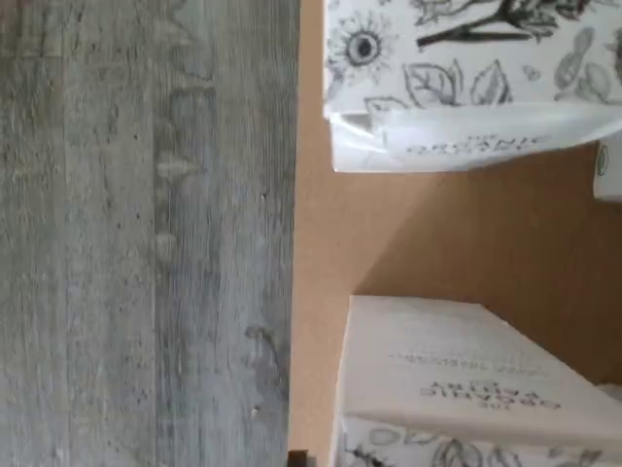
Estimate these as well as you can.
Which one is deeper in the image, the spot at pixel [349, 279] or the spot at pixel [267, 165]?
The spot at pixel [267, 165].
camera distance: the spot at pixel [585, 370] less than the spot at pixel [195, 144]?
Yes.
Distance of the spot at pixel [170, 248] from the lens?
14.5 inches.
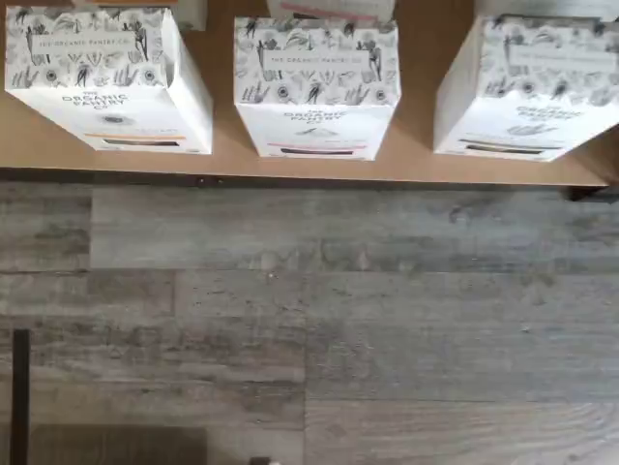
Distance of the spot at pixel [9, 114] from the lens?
23.8 inches.
